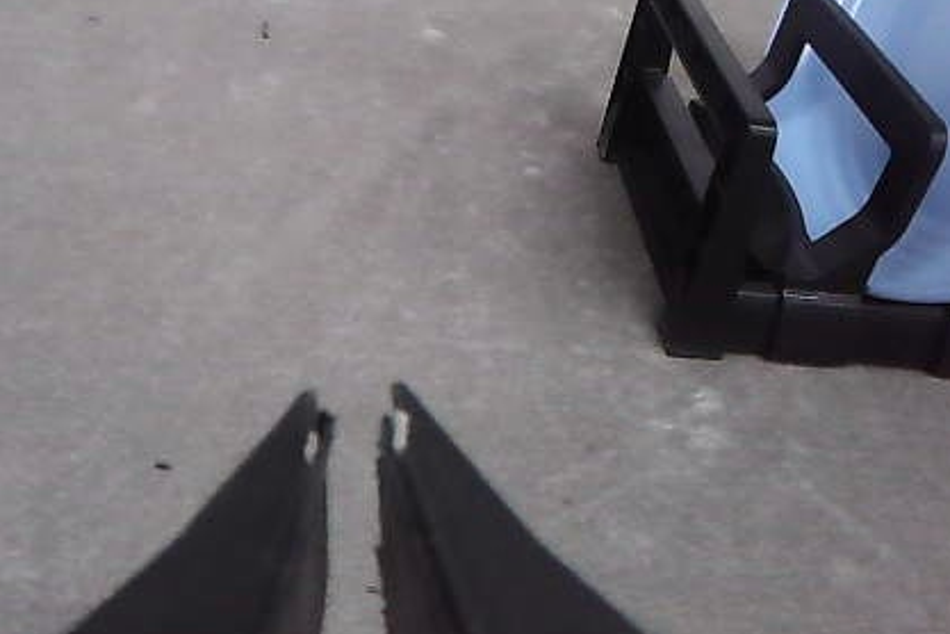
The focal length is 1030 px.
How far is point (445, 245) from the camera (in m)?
0.345
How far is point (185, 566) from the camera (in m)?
0.085
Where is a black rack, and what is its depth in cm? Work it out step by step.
Pixel: (748, 283)
Edges: (818, 364), (845, 13)
Size in the image = √((845 − 818)² + (364 − 13)²) = 352 px
Real size ≈ 11.3 cm
Distance from the camera = focal length × real size / size in the image = 1030 × 11.3 / 352 = 33.1 cm
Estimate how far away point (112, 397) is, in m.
0.275
